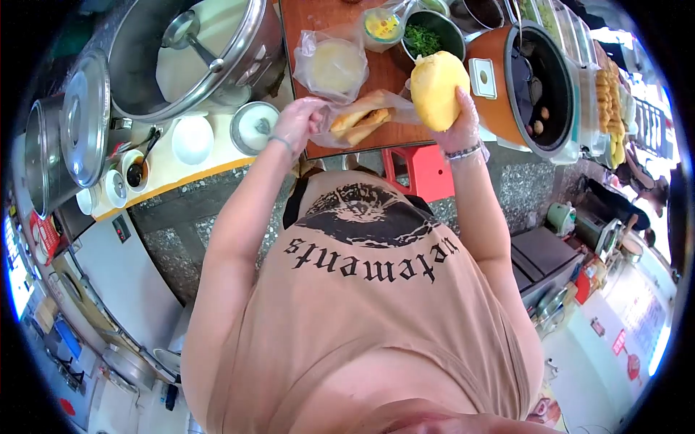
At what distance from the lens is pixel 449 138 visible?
307 mm

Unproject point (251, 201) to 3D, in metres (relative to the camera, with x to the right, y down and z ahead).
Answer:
(-0.143, -0.030, 0.311)

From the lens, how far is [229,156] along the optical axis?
709mm

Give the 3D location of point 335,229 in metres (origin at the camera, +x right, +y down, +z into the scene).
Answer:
(-0.014, 0.010, 0.251)

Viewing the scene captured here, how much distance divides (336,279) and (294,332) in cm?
6.6

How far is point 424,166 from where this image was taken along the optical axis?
3.051ft

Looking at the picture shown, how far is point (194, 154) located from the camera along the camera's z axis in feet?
1.933

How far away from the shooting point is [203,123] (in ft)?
1.763

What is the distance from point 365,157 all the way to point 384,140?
854 millimetres

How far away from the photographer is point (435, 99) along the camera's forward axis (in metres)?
0.235

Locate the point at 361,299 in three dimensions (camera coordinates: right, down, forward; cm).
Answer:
(1.3, 7.2, 19.4)

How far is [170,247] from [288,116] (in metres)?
1.810

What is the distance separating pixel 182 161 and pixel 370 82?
0.655m

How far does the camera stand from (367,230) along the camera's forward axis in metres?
0.253

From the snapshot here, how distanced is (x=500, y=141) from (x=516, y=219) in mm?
1793

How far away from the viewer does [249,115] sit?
568mm

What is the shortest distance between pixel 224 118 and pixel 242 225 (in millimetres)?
544

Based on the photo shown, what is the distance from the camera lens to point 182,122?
0.518 m
